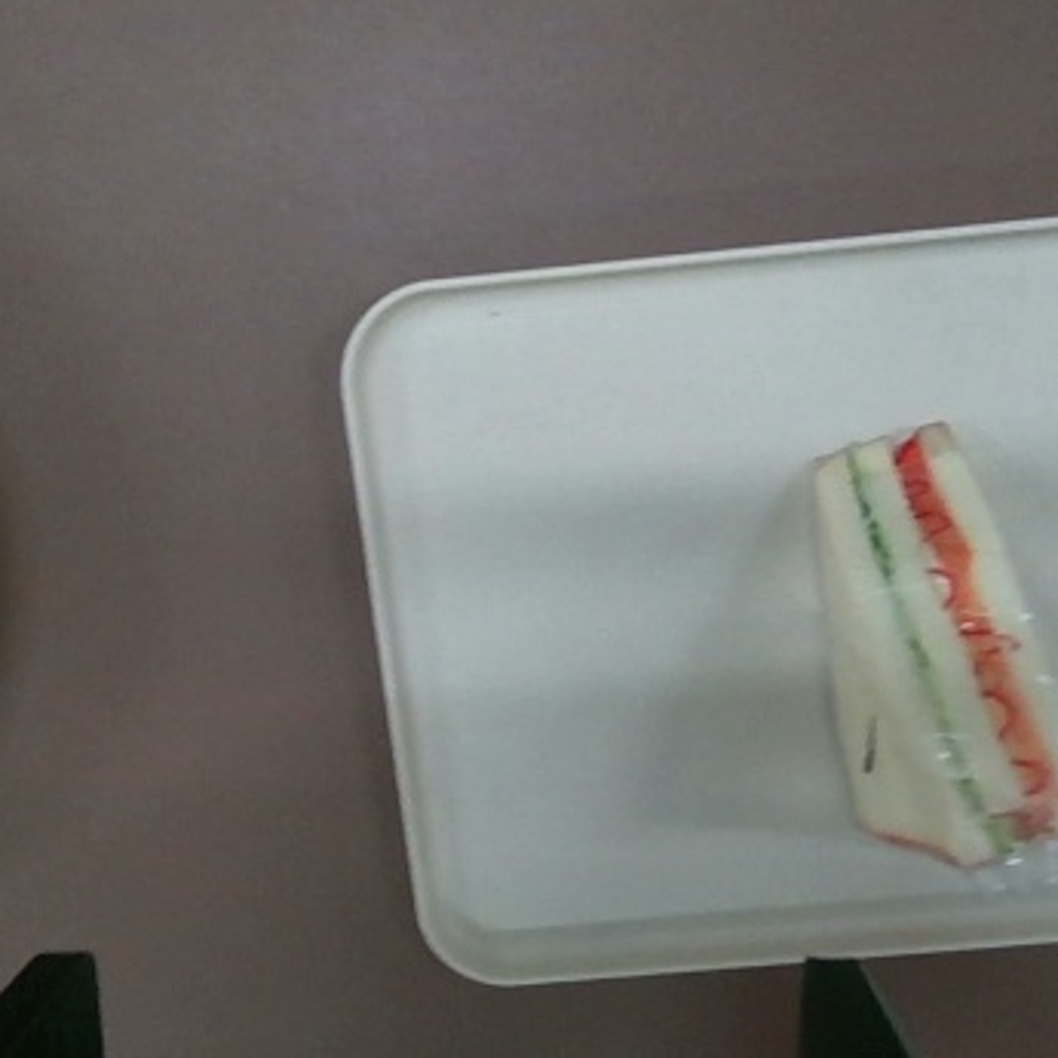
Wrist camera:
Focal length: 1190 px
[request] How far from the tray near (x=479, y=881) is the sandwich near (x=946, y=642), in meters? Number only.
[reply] 0.202
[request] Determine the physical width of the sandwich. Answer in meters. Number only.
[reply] 0.072
